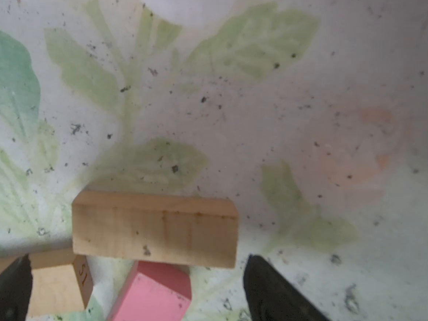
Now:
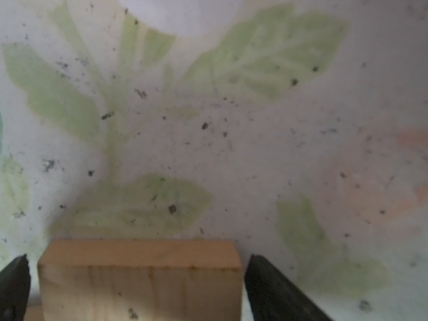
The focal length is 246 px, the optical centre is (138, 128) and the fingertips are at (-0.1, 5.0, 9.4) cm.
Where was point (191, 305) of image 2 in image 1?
[195, 245]
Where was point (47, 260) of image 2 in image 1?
[79, 201]
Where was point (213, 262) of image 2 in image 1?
[215, 211]
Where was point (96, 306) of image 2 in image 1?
[117, 242]
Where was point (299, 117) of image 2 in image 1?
[280, 94]
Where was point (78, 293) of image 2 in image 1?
[103, 230]
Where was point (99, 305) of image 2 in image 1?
[119, 241]
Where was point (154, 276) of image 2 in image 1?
[167, 219]
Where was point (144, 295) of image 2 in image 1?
[157, 234]
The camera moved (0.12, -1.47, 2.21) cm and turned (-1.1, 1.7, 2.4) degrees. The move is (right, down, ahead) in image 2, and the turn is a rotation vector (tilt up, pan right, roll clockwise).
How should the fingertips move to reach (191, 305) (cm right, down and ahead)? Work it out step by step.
Same point in image 1: (195, 245)
Lens distortion: small
With the camera's turn undone = (195, 245) rotated by (1.1, -1.7, -2.4) degrees = (192, 236)
Disparity in y = 236 - 305 = -69 px
Pixels from centre = 236 - 128 = 108 px
Depth = (focal length * move down - pixels from centre * move ahead) / disparity = (246 * (-1.47) - 108 * 2.21) / (-69) = (-361.62 - 238.68) / (-69) = -600.3 / (-69) = 8.7 cm
Right of the camera ≈ 1.9 cm
Down from the camera ≈ 5.8 cm
Offset = (right, down, depth) - fingertips = (1.9, 5.8, 8.7) - (-0.1, 5.0, 9.4) = (2.0, 0.8, -0.7) cm
Would the fingertips close on that exact spot? yes
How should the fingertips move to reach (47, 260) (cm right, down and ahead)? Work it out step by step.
Same point in image 1: (79, 201)
Lens distortion: small
With the camera's turn undone = (79, 201) rotated by (1.1, -1.7, -2.4) degrees = (75, 199)
Disparity in y = 199 - 260 = -61 px
Pixels from centre = 199 - 128 = 71 px
Depth = (focal length * move down - pixels from centre * move ahead) / disparity = (246 * (-1.47) - 71 * 2.21) / (-61) = (-361.62 - 156.91) / (-61) = -518.53 / (-61) = 8.5 cm
Right of the camera ≈ -3.1 cm
Down from the camera ≈ 4.2 cm
Offset = (right, down, depth) - fingertips = (-3.1, 4.2, 8.5) - (-0.1, 5.0, 9.4) = (-3.0, -0.8, -0.9) cm
Would the fingertips close on that exact spot? maybe
